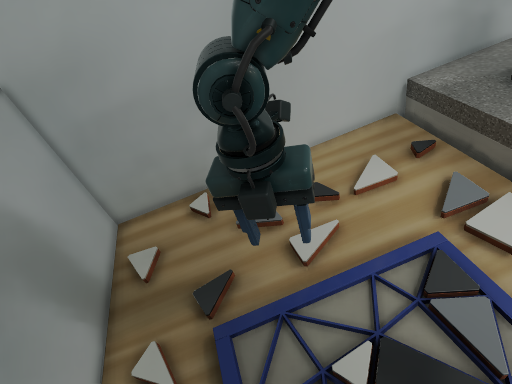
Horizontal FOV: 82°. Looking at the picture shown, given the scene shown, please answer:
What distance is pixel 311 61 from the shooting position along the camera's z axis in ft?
1.83

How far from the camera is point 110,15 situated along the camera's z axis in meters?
0.43

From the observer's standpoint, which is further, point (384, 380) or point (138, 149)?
point (138, 149)

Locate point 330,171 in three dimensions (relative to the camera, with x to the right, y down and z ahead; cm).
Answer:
(14.8, -4.1, 59.0)

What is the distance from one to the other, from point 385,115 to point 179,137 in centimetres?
46.4

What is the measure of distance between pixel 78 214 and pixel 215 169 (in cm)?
33.4

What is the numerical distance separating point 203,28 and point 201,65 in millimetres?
303

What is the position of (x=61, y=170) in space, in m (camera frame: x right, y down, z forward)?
(-0.340, -0.038, 0.519)

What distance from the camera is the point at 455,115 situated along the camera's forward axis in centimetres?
55.4

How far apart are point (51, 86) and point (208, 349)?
45.7 centimetres

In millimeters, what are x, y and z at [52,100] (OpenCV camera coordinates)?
(-324, -146, 473)

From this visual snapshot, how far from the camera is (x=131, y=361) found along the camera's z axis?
1.340 feet

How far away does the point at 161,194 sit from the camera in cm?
63.5

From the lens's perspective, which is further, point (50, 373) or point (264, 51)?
point (50, 373)

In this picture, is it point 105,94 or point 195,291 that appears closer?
point 195,291

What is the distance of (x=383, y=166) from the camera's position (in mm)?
540

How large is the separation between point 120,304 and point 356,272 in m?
0.37

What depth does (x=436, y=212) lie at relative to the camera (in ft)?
1.50

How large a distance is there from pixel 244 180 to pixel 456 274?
27.9 cm

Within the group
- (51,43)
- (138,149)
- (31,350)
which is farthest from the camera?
(138,149)

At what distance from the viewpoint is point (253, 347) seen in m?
0.37

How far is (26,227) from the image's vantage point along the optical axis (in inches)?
15.14

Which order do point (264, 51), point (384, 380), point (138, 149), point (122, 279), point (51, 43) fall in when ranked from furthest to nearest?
point (138, 149)
point (122, 279)
point (51, 43)
point (384, 380)
point (264, 51)
